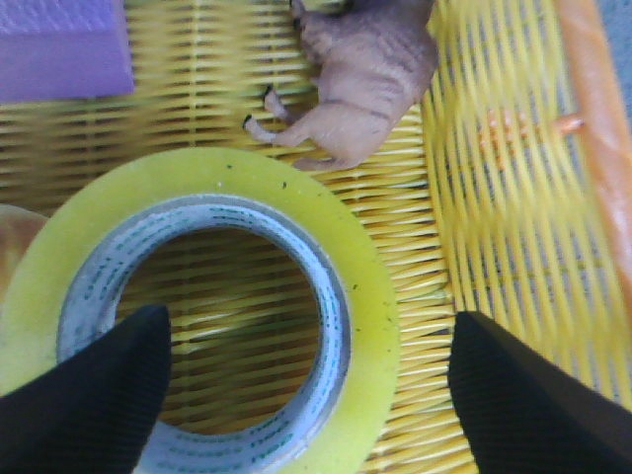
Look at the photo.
lens-to-tan toy animal at 360,74 distance ... 7.3 in
the tape at 202,311 depth estimate ... 7.4 in
measured depth of the purple cube at 62,44 ... 5.7 in
camera-to-yellow basket at 494,207 distance ... 7.4 in
camera-to-surface at 172,215 distance ... 5.7 in
sensor-to-surface at 552,263 distance ... 6.7 in
farther from lens, the surface at 560,212 or the surface at 426,277 ... the surface at 426,277
greater camera distance (the surface at 418,247, the surface at 352,435) ... the surface at 418,247
